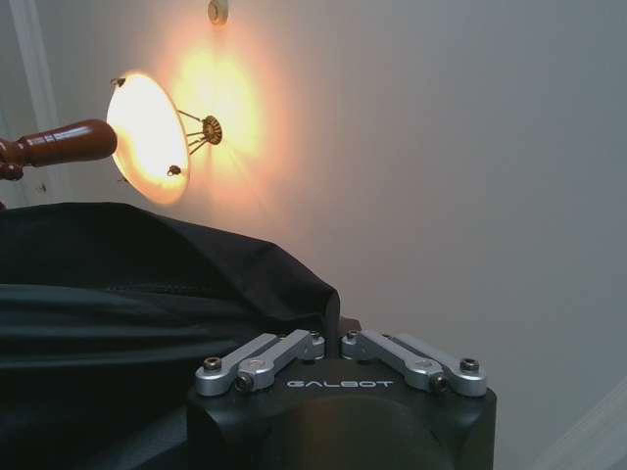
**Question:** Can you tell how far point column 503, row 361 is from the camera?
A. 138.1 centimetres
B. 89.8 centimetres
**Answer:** A

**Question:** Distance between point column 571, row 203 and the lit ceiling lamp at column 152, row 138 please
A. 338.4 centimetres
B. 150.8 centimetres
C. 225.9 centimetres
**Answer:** B

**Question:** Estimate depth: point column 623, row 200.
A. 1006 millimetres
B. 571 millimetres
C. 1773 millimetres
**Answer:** A

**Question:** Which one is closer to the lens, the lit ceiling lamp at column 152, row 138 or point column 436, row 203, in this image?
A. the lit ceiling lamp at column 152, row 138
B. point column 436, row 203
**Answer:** B

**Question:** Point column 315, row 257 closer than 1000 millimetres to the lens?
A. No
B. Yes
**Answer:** A

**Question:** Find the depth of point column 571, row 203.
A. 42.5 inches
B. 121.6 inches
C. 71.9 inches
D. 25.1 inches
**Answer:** A

